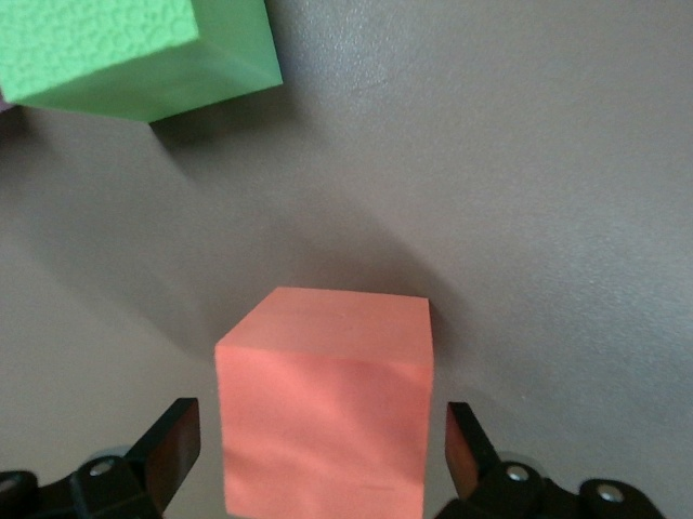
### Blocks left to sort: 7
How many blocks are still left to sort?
There are 7 blocks left to sort.

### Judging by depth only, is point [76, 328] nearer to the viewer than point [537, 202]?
no

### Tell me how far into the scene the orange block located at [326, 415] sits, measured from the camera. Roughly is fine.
12 cm

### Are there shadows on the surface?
Yes, there are shadows on the surface.

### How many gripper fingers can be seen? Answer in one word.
Two

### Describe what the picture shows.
Two black gripper fingers are on either side of a coral-coloured block on a plain grey surface, with a green block at the upper left.

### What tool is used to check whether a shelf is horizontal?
A spirit level

